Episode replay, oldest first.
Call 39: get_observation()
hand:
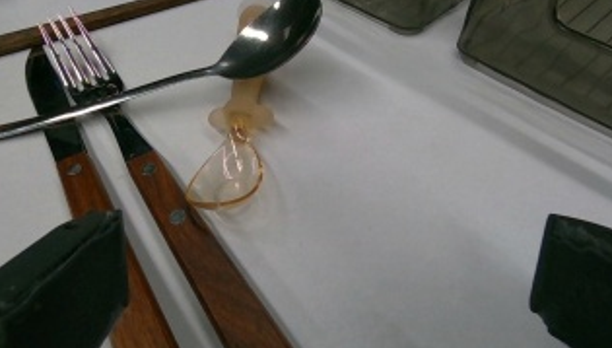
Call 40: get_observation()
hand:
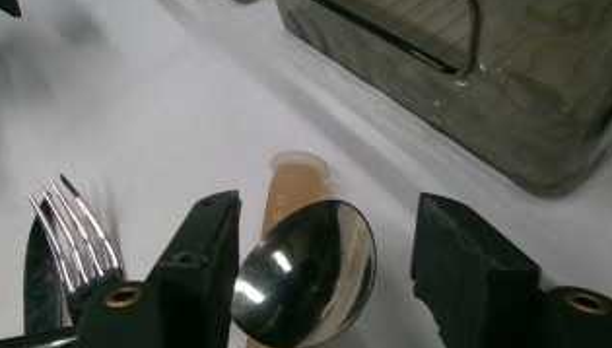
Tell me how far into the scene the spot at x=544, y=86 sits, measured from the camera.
Somewhere near 10.6 cm.
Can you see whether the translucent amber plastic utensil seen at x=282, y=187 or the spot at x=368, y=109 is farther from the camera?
I'd go with the spot at x=368, y=109.
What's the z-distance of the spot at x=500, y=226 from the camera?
Estimated at 12.9 cm.
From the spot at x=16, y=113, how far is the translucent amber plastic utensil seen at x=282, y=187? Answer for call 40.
About 18.9 cm, straight-line.
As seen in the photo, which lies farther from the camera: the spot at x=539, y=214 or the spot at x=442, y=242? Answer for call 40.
the spot at x=539, y=214
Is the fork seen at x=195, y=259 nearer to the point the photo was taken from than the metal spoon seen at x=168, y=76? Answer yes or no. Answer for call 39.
yes
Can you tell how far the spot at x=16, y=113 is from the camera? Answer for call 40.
It's 23.3 cm away.
